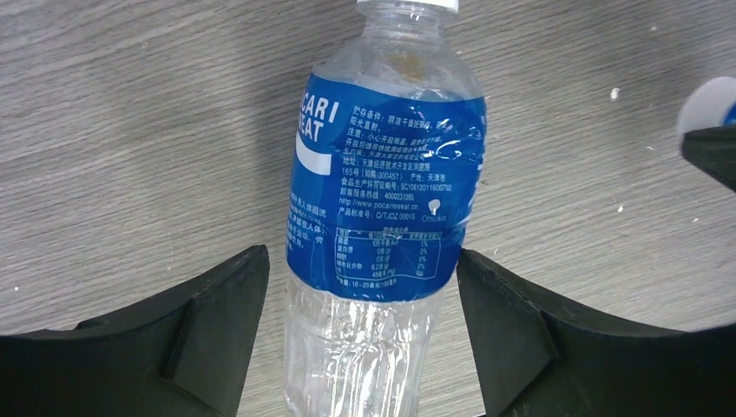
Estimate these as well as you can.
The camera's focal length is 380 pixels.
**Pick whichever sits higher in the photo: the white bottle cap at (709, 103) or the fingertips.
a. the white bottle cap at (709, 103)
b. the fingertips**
a

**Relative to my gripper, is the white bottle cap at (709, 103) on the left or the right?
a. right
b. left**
a

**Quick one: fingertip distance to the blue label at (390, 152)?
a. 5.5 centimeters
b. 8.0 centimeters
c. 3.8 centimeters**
a

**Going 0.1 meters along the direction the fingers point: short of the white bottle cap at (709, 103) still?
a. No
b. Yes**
a

